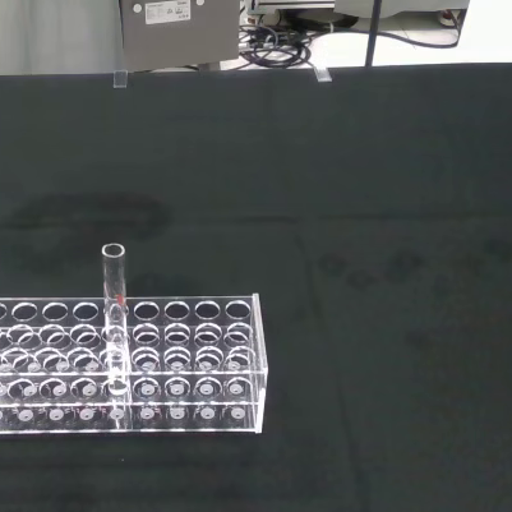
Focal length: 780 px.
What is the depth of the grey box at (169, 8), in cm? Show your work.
Real span ~ 30.2 cm
Endpoints: (121, 8), (238, 8)
Span in the image = 238 - 121 = 117 px
Distance from the camera = focal length * real span / span in the image = 780 * 30.2 / 117 = 201.3 cm
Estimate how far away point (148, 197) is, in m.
0.842
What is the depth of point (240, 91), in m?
1.022
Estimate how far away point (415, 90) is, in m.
1.024
